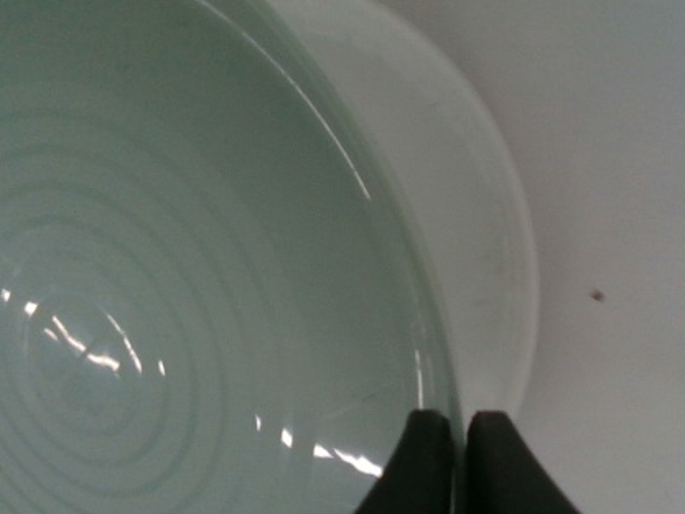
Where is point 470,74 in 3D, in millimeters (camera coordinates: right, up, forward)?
(38, 55, 222)

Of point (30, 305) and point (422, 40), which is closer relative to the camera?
point (30, 305)

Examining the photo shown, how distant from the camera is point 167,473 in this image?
0.169 meters

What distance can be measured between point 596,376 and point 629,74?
0.087m

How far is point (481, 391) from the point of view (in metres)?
0.224

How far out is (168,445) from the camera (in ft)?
0.549

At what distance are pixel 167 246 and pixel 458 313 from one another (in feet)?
0.325

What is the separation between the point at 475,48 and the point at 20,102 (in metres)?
0.125

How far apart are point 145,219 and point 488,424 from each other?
0.087 meters

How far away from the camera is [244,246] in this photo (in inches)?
6.08

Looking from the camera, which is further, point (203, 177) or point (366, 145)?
point (366, 145)

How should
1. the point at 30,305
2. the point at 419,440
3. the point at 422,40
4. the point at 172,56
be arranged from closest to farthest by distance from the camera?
the point at 419,440, the point at 172,56, the point at 30,305, the point at 422,40

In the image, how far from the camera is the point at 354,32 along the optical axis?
22.8cm

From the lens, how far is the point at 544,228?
0.703 feet

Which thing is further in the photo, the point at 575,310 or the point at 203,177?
the point at 575,310

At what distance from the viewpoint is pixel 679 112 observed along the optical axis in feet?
0.654

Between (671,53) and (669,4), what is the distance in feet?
0.044

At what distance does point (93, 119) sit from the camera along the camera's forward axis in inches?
6.28

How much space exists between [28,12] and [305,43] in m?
0.089

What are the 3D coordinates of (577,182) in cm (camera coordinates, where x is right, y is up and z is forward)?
(6.8, 2.2, 21.0)

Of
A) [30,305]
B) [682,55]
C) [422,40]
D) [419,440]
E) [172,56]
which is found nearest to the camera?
[419,440]

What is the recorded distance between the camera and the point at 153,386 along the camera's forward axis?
0.545 feet

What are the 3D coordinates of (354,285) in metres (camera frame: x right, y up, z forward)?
(0.003, -0.006, 0.151)
